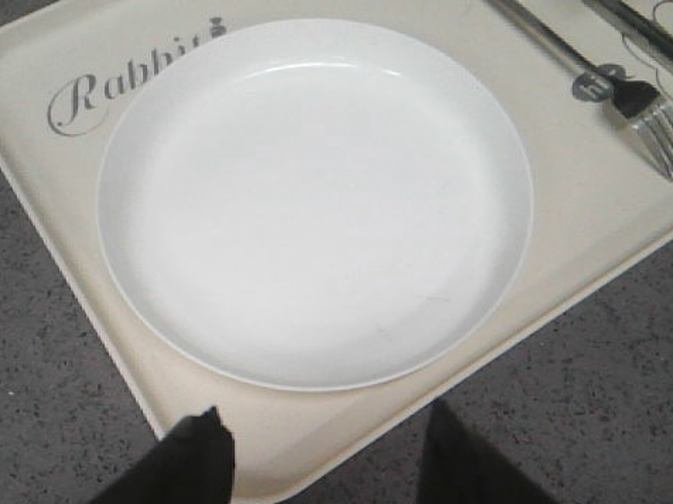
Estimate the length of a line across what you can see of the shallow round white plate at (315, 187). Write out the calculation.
Real size: about 18.5 cm
Opposite edges: (98, 204), (530, 204)
Size in pixels = 530 - 98 = 432 px
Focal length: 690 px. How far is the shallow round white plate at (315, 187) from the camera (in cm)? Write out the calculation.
Depth = focal length * real size / size in pixels = 690 * 18.5 / 432 = 29.5 cm
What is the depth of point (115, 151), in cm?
30.4
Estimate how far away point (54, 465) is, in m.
0.268
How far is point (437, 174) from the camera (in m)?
0.320
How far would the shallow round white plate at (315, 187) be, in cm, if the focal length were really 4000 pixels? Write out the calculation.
Depth = focal length * real size / size in pixels = 4000 * 18.5 / 432 = 171.3 cm
